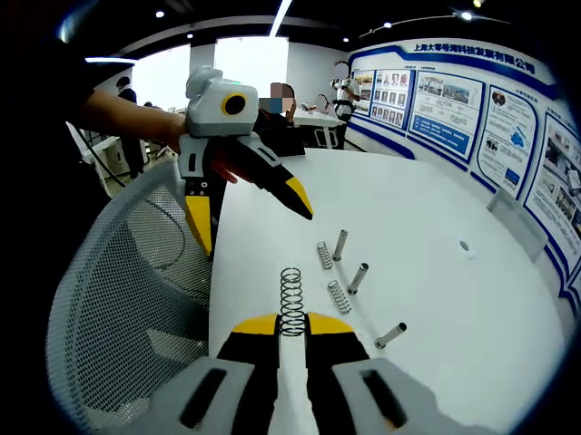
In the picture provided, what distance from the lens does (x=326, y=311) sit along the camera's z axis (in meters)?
0.238

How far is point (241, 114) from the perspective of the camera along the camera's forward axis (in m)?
0.175

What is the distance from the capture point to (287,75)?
11.481 feet

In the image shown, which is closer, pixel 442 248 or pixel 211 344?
pixel 211 344

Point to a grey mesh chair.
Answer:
(119, 290)

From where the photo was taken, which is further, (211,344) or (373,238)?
(373,238)

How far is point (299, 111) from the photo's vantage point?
9.070ft

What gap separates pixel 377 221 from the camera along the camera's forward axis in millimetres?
414

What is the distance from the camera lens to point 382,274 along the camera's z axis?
0.294 metres

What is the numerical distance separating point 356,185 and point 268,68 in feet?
14.804

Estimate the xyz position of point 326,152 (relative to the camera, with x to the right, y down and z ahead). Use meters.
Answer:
(0.145, -0.321, 0.806)

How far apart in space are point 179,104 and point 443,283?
5.293 m

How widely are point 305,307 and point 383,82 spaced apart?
12.760ft

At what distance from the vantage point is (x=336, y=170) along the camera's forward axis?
2.082ft

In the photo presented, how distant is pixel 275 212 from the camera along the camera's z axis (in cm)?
41.0

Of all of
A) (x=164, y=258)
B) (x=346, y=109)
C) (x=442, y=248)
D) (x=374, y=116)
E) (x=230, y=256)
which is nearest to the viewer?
(x=164, y=258)

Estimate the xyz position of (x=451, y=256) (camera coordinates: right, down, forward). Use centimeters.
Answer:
(37.0, 7.6, 33.2)

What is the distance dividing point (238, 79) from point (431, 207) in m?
4.686
